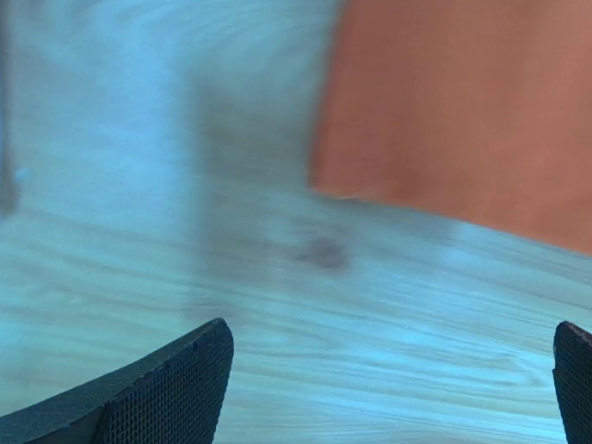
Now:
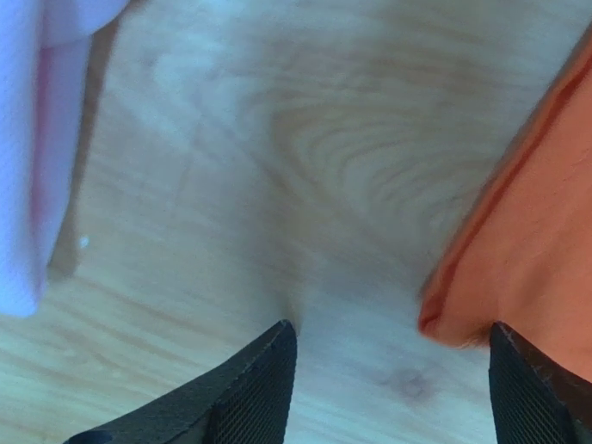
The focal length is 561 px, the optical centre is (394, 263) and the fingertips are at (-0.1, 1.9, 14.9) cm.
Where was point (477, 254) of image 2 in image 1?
[339, 112]
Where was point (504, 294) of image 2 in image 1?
[374, 145]
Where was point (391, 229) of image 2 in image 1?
[268, 110]
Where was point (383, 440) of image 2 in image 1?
[319, 318]
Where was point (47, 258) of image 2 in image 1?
out of view
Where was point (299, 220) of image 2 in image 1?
[193, 115]
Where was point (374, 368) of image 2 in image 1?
[290, 244]
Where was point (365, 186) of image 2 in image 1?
[235, 72]
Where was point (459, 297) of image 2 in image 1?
[337, 155]
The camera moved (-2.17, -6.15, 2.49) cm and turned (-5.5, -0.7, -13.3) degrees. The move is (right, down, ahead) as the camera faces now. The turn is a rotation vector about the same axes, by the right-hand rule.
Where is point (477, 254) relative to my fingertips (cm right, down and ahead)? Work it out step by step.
Same point in image 1: (339, 112)
Lens distortion: small
With the camera's turn undone = (339, 112) rotated by (5.5, 0.7, 13.3) degrees = (388, 45)
Shift in y = 45 - 254 = -209 px
Pixels from centre = 45 - 263 = -218 px
Depth = (focal length * move down - pixels from centre * move ahead) / shift = (561 * (-6.15) - (-218) * 2.49) / (-209) = (-3450.15 - (-542.82)) / (-209) = -2907.33 / (-209) = 13.9 cm
Right of the camera = (x - centre x) * depth / focal length = (477 - 394) * 13.9 / 561 = 2.1 cm
Down from the camera = (y - centre y) * depth / focal length = (254 - 263) * 13.9 / 561 = -0.2 cm
From the fingertips = (right, down, depth) - fingertips = (2.1, -0.2, 13.9) - (-0.1, 1.9, 14.9) = (2.2, -2.1, -1.0) cm
Is that point where the fingertips would close? no
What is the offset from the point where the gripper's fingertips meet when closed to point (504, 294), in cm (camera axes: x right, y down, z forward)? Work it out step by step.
Same point in image 1: (374, 145)
Lens distortion: small
With the camera's turn undone = (374, 145) rotated by (5.5, 0.7, 13.3) degrees = (415, 87)
Shift in y = 87 - 294 = -207 px
Pixels from centre = 87 - 263 = -176 px
Depth = (focal length * move down - pixels from centre * move ahead) / shift = (561 * (-6.15) - (-176) * 2.49) / (-207) = (-3450.15 - (-438.24)) / (-207) = -3011.91 / (-207) = 14.6 cm
Right of the camera = (x - centre x) * depth / focal length = (504 - 394) * 14.6 / 561 = 2.9 cm
Down from the camera = (y - centre y) * depth / focal length = (294 - 263) * 14.6 / 561 = 0.8 cm
From the fingertips = (right, down, depth) - fingertips = (2.9, 0.8, 14.6) - (-0.1, 1.9, 14.9) = (3.0, -1.1, -0.3) cm
Is that point where the fingertips would close? maybe
